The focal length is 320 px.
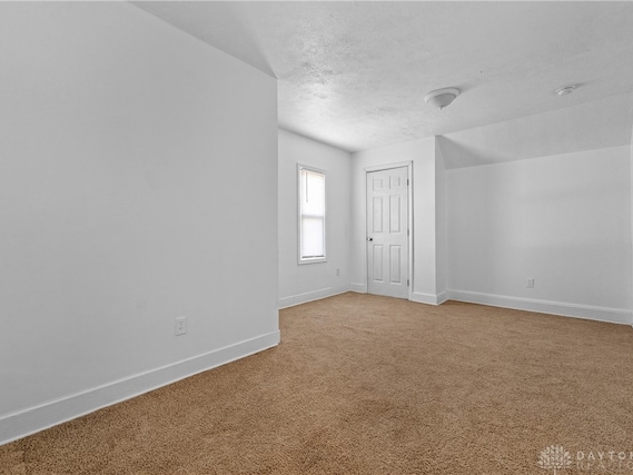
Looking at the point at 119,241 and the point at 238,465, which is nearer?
the point at 238,465

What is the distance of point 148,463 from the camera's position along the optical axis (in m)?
1.41

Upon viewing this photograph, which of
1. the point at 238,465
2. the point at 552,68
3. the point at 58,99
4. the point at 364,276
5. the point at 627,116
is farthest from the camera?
the point at 364,276

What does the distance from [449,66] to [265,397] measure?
3.01 meters

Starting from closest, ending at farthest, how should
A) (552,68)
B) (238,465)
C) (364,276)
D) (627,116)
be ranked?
(238,465) < (552,68) < (627,116) < (364,276)

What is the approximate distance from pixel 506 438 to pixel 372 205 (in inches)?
165

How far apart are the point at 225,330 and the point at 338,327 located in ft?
4.67

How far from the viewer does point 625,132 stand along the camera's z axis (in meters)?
3.75

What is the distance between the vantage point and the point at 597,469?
1426 millimetres

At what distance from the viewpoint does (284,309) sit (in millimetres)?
4378

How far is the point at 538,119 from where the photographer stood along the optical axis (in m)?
3.93

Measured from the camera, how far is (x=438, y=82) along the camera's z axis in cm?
314

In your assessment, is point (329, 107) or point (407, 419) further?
point (329, 107)

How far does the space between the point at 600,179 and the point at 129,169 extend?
5043 mm

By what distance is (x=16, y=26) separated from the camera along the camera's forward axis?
1583 millimetres

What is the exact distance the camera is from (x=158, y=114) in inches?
84.0

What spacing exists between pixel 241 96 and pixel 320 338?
2331 mm

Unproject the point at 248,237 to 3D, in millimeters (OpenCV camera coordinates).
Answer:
(-586, 0, 2739)

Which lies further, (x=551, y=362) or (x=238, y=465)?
(x=551, y=362)

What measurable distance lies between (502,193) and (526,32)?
2.75m

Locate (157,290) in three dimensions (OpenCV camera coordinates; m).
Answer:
(-1.07, 0.36, 2.13)

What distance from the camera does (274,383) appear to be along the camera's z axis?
2.21m

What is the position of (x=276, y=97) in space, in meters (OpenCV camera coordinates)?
(-0.38, -1.30, 2.98)
